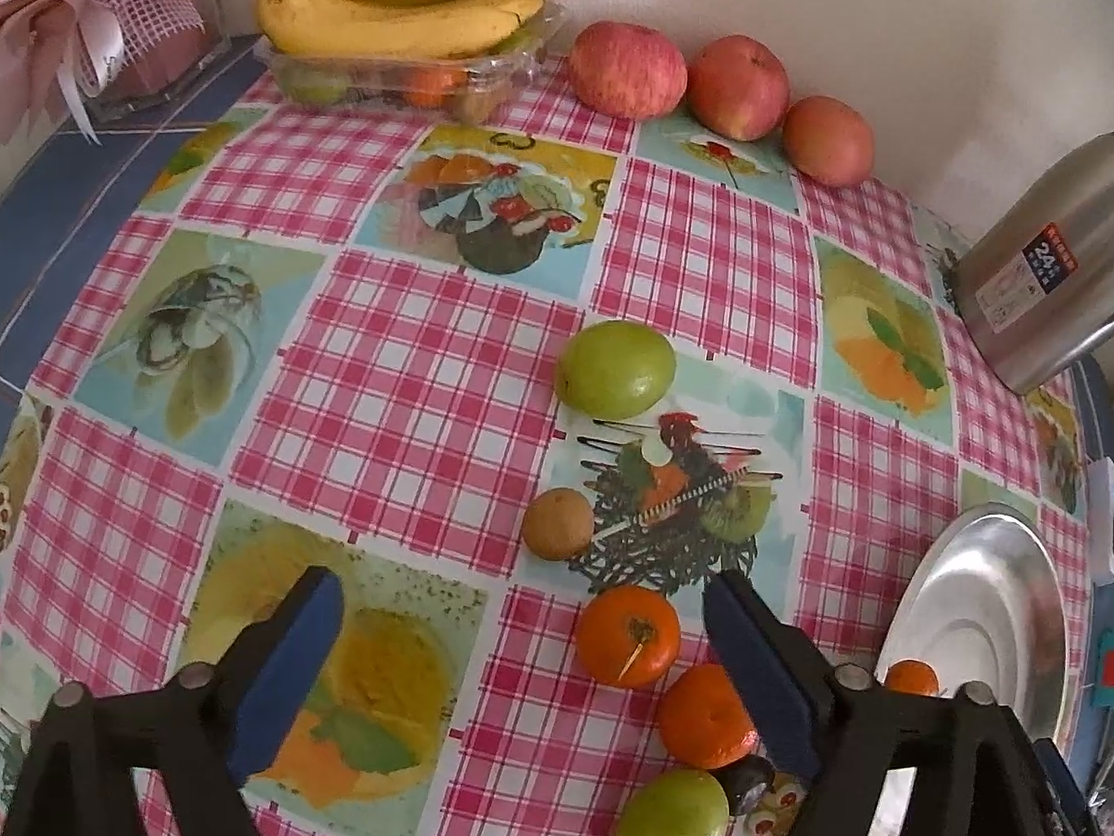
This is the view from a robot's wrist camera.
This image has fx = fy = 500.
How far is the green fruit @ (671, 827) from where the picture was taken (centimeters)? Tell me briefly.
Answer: The green fruit @ (671, 827) lies at roughly 12.3 cm from the camera.
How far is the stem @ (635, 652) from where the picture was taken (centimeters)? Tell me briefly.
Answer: The stem @ (635, 652) lies at roughly 14.5 cm from the camera.
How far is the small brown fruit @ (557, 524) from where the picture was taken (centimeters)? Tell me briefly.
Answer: The small brown fruit @ (557, 524) lies at roughly 17.2 cm from the camera.
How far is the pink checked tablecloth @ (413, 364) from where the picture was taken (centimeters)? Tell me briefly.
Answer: The pink checked tablecloth @ (413, 364) lies at roughly 21.2 cm from the camera.
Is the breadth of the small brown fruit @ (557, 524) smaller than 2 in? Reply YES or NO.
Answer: YES
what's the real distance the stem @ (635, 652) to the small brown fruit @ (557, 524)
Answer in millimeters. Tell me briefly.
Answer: The stem @ (635, 652) and the small brown fruit @ (557, 524) are 52 mm apart.
